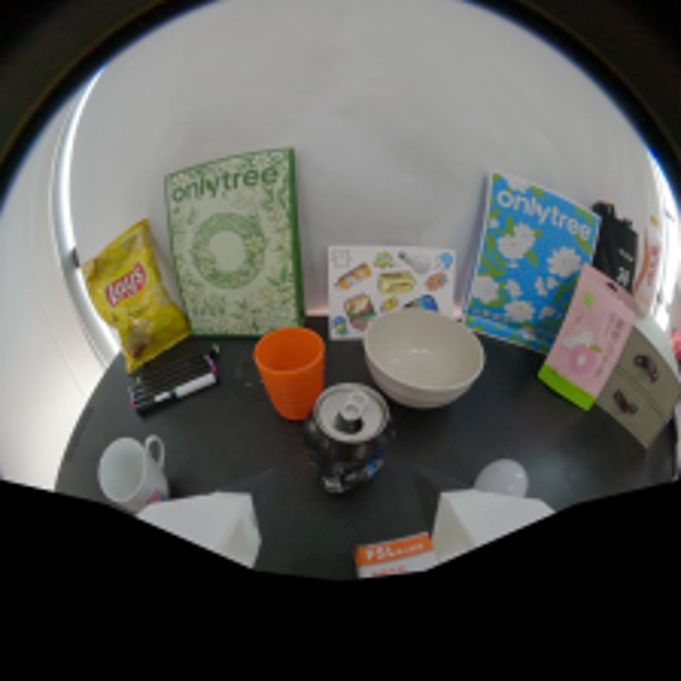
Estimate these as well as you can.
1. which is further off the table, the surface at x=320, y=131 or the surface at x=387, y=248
the surface at x=320, y=131
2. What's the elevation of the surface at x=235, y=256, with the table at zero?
14.1 cm
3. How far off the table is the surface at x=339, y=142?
29.6 cm
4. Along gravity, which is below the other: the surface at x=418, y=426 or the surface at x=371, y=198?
the surface at x=418, y=426
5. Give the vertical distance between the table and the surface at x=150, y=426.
0.0 cm
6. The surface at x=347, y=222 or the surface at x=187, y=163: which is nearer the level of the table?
the surface at x=347, y=222
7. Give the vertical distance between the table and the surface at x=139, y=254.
17.5 cm
